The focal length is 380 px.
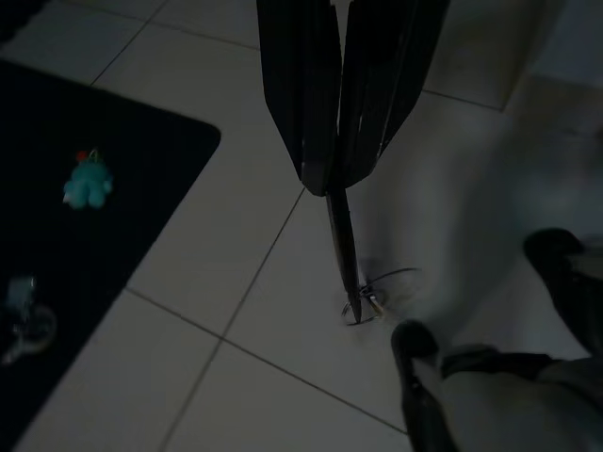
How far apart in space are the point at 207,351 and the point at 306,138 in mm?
632

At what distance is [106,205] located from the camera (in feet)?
2.531

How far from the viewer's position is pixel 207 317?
664 mm

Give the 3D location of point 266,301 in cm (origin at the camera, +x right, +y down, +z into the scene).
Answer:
(-6.2, 13.9, 66.1)

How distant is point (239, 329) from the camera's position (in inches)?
25.53

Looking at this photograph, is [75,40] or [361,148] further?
[75,40]

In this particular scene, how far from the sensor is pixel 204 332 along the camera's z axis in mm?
654

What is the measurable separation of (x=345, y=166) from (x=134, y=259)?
71.8cm

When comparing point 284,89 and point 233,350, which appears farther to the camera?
point 233,350

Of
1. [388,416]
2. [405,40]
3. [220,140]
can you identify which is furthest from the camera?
[220,140]

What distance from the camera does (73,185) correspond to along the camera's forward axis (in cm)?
77.2

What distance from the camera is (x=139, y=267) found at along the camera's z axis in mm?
715

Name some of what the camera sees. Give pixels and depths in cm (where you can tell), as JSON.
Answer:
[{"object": "teal toy", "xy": [88, 184], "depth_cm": 77.7}, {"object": "key ring", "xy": [376, 305]}]

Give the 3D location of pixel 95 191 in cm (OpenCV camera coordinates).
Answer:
(-41.8, -6.1, 77.1)

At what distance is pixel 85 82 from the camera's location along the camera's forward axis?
35.79 inches

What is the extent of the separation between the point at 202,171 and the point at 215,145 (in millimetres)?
66

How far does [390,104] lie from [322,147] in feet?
0.053

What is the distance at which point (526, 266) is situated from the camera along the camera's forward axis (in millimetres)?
671
